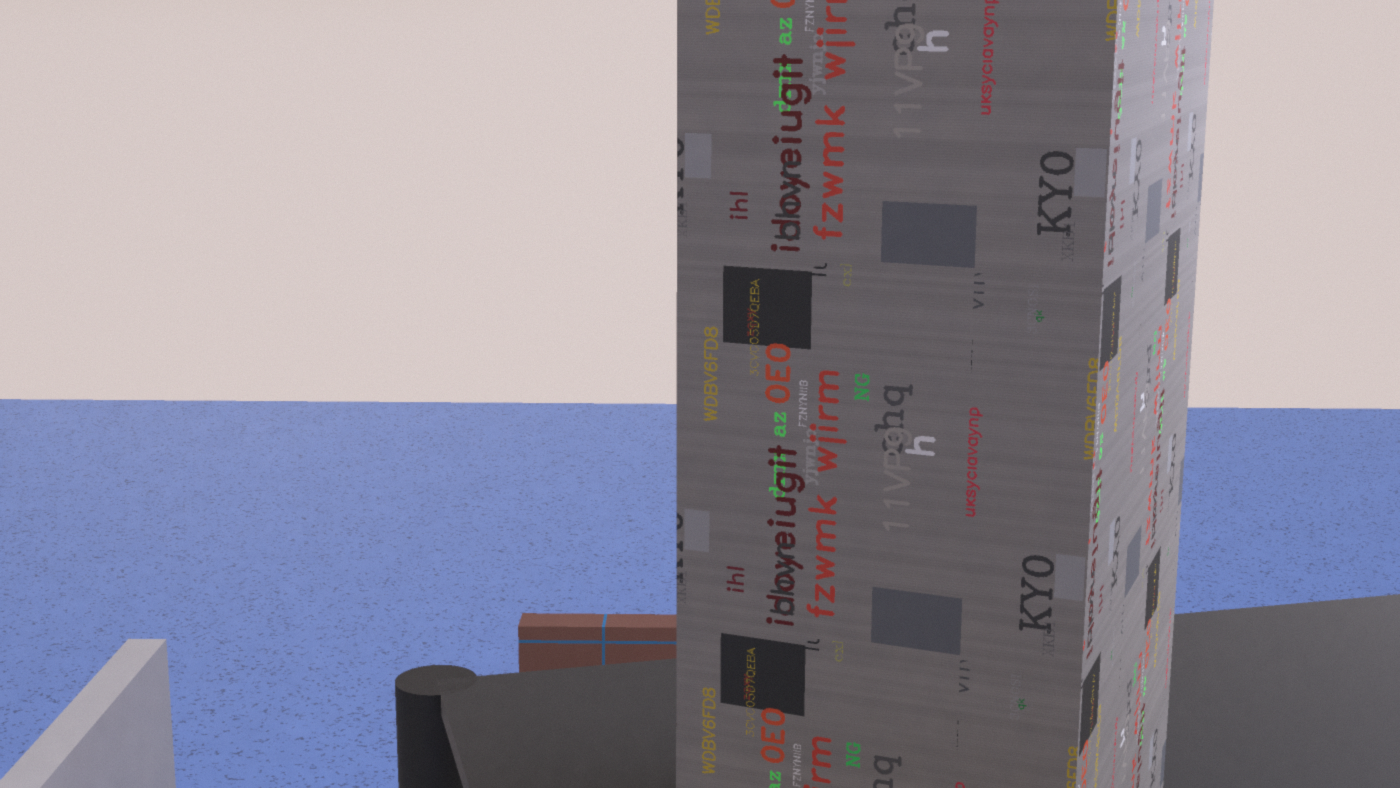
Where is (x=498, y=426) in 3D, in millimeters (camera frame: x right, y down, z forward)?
(-502, 81, 4559)

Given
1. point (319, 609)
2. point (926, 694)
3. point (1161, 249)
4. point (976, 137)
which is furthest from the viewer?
point (319, 609)

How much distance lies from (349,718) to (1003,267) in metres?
2.61

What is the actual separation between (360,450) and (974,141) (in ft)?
13.62

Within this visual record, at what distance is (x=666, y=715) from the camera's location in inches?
16.44

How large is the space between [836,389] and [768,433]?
1.3 centimetres

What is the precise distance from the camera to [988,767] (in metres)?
0.28

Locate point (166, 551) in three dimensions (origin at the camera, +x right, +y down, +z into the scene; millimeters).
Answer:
(-1037, 306, 3555)

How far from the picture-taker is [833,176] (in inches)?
10.57

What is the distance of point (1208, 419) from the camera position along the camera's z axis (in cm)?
466.2

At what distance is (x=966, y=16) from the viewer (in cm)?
25.6

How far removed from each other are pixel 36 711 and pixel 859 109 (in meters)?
2.77

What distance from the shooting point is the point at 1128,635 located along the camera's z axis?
0.31 metres

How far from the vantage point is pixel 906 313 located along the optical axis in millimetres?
269

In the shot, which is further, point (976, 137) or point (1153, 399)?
point (1153, 399)

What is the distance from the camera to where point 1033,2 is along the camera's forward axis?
252 mm

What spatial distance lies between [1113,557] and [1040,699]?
0.093 feet

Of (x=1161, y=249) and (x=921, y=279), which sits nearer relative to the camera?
(x=921, y=279)

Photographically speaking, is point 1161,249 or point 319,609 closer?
point 1161,249

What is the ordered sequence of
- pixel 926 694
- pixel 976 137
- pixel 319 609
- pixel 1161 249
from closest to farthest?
1. pixel 976 137
2. pixel 926 694
3. pixel 1161 249
4. pixel 319 609

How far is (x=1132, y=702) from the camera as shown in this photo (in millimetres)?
321

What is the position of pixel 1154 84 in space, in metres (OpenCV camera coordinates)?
(0.070, -0.048, 0.283)

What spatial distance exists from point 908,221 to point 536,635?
697 mm
